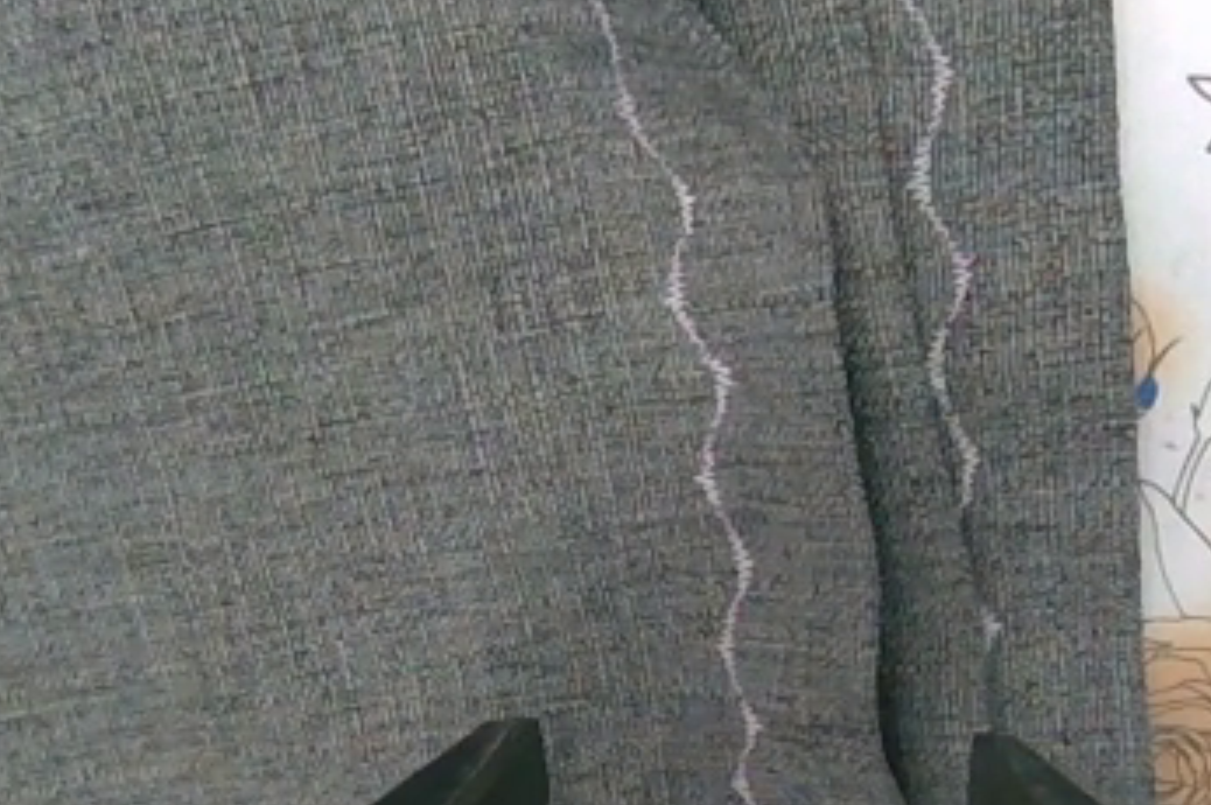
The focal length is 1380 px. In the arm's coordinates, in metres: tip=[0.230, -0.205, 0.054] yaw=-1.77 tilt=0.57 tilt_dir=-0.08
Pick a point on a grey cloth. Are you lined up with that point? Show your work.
Grey cloth: pixel (358, 250)
Where the gripper would land: (772, 657)
Gap right in the picture ~ -0.051 m
Gap up in the picture ~ 0.051 m
Picture right, in the arm's axes = (cos(yaw), sin(yaw)) = (cos(-1.77), sin(-1.77)) = (-0.198, -0.980)
Picture up, in the arm's axes = (-sin(yaw), cos(yaw)) = (0.980, -0.198)
Move = gap right * picture right + gap up * picture up = -0.051 * (-0.198, -0.980) + 0.051 * (0.980, -0.198) = (0.060, 0.040) m
New position = tip + move = (0.230, -0.205) + (0.060, 0.040) = (0.290, -0.165) m
Distance to move = sqrt(0.060**2 + 0.040**2) = 0.072 m
Lined up (within 0.02 m)? 0.072 >= 0.02, so no
